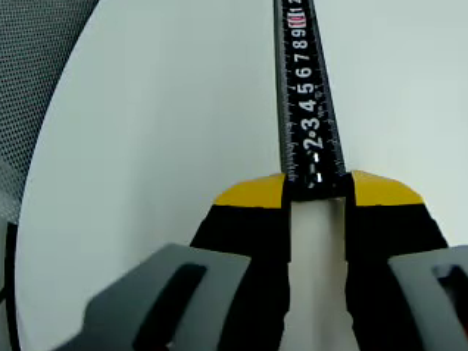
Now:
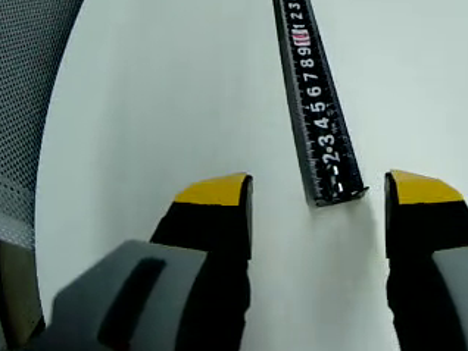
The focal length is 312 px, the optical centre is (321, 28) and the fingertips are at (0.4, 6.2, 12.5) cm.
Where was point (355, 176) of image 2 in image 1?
[338, 166]
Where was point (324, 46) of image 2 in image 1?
[319, 27]
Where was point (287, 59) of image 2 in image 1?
[279, 42]
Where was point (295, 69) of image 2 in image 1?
[285, 51]
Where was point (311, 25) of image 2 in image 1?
[308, 8]
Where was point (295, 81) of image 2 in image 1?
[283, 62]
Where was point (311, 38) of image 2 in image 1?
[307, 21]
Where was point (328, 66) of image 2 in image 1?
[322, 48]
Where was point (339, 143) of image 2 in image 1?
[324, 128]
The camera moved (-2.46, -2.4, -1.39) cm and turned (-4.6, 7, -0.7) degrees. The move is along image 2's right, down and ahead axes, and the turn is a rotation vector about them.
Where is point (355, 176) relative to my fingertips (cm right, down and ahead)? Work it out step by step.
Same point in image 1: (338, 166)
Lens distortion: large, but it mostly cancels out here
Without the rotation = (338, 166) rotated by (4.6, -7, 0.7) degrees = (298, 137)
Parallax in x = 298 - 355 = -57 px
Pixels from centre = 298 - 321 = -23 px
Depth = (focal length · move right - pixels from centre · move ahead) / parallax = (312 · (-2.46) - (-23) · (-1.39)) / (-57) = (-767.52 - 31.97) / (-57) = -799.49 / (-57) = 14.0 cm
Right of the camera ≈ 1.7 cm
Down from the camera ≈ 7.3 cm
Offset = (right, down, depth) - fingertips = (1.7, 7.3, 14.0) - (0.4, 6.2, 12.5) = (1.3, 1.1, 1.5) cm
Between the fingers? maybe
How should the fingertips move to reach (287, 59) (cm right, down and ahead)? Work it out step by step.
Same point in image 1: (279, 42)
Lens distortion: small
Without the rotation = (279, 42) rotated by (4.6, -7, 0.7) degrees = (239, 16)
Parallax in x = 239 - 287 = -48 px
Pixels from centre = 239 - 321 = -82 px
Depth = (focal length · move right - pixels from centre · move ahead) / parallax = (312 · (-2.46) - (-82) · (-1.39)) / (-48) = (-767.52 - 113.98) / (-48) = -881.5 / (-48) = 18.4 cm
Right of the camera = (x - centre x) · depth / focal length = (287 - 321) · 18.4 / 312 = -2.0 cm
Down from the camera = (y - centre y) · depth / focal length = (59 - 28) · 18.4 / 312 = 1.8 cm
Offset = (right, down, depth) - fingertips = (-2.0, 1.8, 18.4) - (0.4, 6.2, 12.5) = (-2.4, -4.4, 5.9) cm
Between the fingers? no
